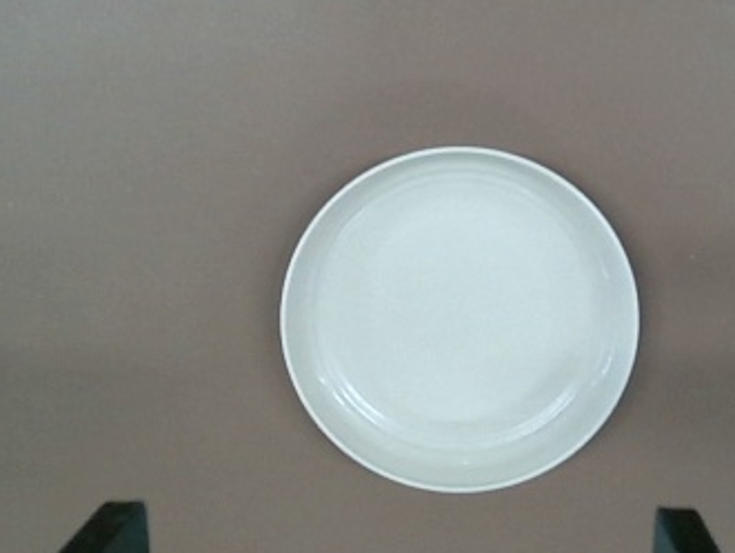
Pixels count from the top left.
In the real scene, the spot at (438, 269) and the spot at (236, 387) are separated by 141 mm, point to point.
Judging by eye, the spot at (236, 387) is 526 mm from the camera.
The distance from the camera to the spot at (438, 269) is 486 mm.
The spot at (593, 118) sits 461 mm from the camera.
The z-distance from the camera to the spot at (307, 94) is 480 mm.
The image puts the spot at (447, 27) at a depth of 461 mm.
The camera depth at the spot at (520, 9) is 453 mm.
